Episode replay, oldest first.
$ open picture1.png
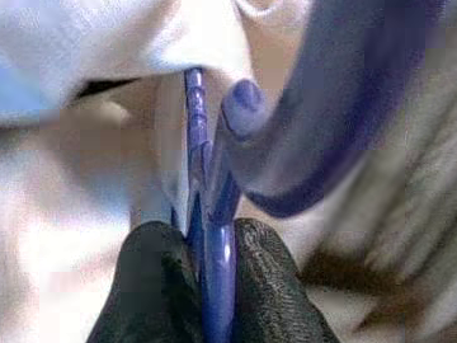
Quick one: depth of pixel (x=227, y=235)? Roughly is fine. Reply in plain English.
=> In camera coordinates, pixel (x=227, y=235) has a depth of 7 cm.
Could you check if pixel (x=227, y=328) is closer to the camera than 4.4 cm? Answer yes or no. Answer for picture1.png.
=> no
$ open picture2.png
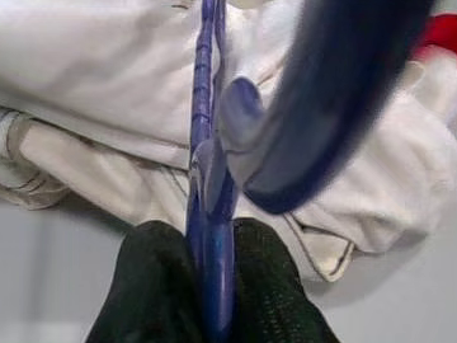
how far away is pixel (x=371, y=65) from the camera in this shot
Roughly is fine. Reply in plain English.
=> From where the picture was taken, pixel (x=371, y=65) is about 6 cm away.
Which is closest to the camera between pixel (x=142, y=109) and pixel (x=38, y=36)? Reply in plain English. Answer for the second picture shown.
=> Looking at pixel (x=142, y=109) and pixel (x=38, y=36), what sits nearer the lens is pixel (x=38, y=36).
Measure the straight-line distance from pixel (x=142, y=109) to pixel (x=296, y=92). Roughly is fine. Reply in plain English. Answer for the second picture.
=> Straight-line distance, pixel (x=142, y=109) to pixel (x=296, y=92): 16 cm.
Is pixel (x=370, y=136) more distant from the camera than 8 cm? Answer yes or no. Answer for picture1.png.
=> no
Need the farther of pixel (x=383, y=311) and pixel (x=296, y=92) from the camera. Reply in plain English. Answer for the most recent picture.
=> For pixel (x=383, y=311) versus pixel (x=296, y=92), the deeper object is pixel (x=383, y=311).
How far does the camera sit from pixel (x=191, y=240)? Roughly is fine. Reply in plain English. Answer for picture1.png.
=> Along the camera's viewing axis, pixel (x=191, y=240) is 7 cm out.
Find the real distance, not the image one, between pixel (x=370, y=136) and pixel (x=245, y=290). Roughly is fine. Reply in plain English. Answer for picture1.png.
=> Pixel (x=370, y=136) and pixel (x=245, y=290) sit about 3 cm from each other.
